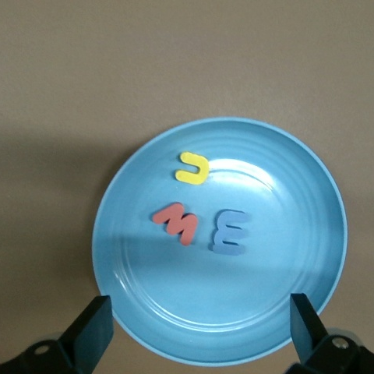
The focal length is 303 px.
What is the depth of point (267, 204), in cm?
25.0
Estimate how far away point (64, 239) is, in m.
0.23
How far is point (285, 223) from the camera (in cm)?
25.5
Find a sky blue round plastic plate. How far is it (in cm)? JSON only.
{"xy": [298, 203], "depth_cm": 25.2}
